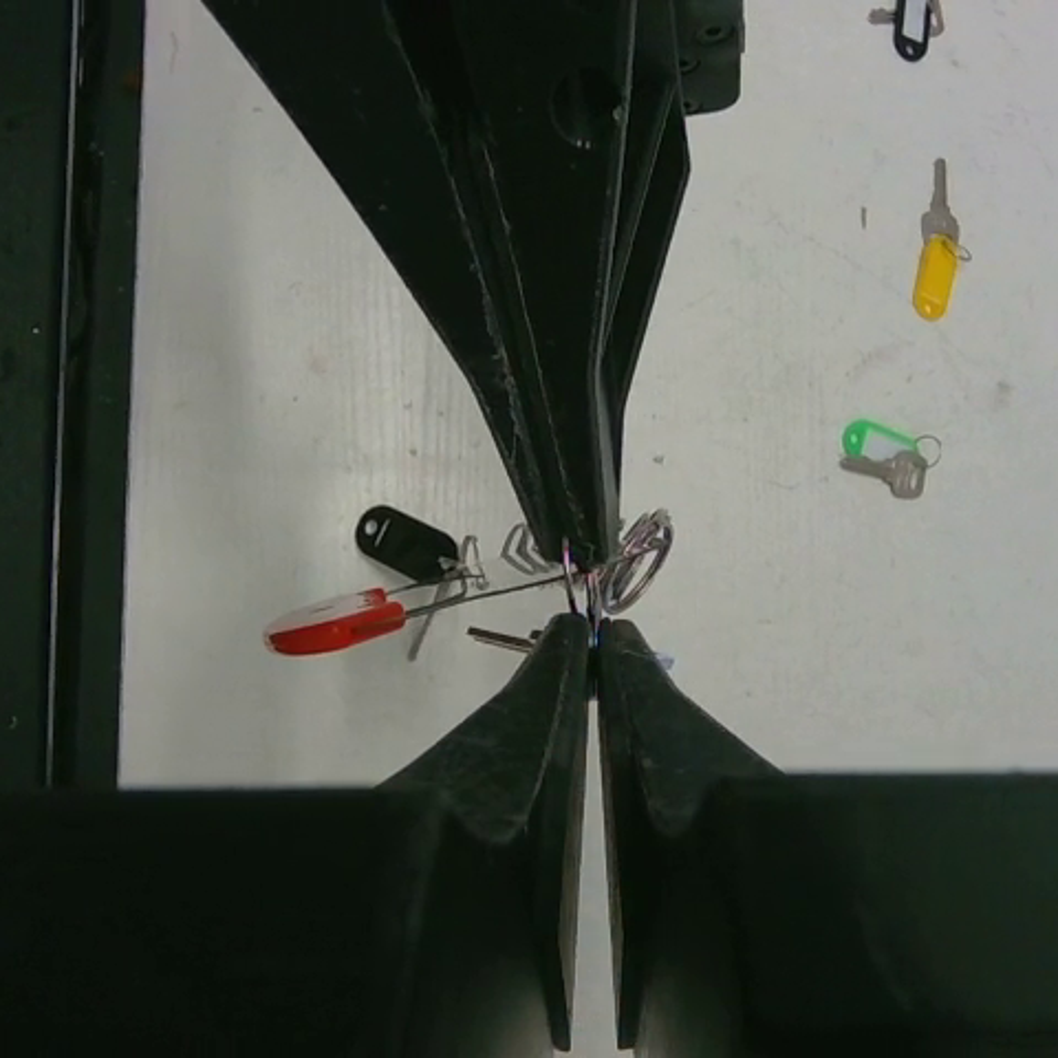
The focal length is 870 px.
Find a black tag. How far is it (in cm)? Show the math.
Location: (408, 538)
Endpoints: (361, 522), (455, 570)
Apparent span = sqrt((455 - 361)**2 + (570 - 522)**2) = 106 px
True span ~ 4.3 cm
Distance = focal length * true span / apparent span = 870 * 4.3 / 106 = 35.3 cm
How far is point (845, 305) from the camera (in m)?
0.456
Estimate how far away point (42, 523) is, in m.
0.314
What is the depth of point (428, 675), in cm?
36.2
